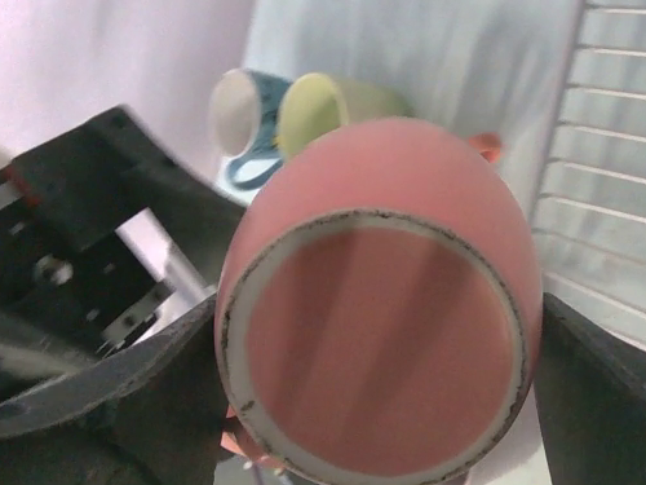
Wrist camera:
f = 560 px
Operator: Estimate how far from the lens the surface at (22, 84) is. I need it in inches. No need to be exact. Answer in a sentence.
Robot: I'd estimate 25 in.
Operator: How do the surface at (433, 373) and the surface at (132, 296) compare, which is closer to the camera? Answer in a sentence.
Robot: The surface at (433, 373) is closer.
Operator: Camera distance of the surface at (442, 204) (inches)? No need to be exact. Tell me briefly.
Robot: Looks like 4 in.
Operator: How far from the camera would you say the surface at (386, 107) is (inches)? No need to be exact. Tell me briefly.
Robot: Close to 18 in.
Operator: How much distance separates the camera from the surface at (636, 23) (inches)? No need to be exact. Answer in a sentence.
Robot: It's about 13 in away.
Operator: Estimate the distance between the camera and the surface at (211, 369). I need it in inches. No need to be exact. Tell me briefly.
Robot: 5 in, roughly.
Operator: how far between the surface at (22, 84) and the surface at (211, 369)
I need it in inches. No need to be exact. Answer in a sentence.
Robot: That's roughly 25 in.
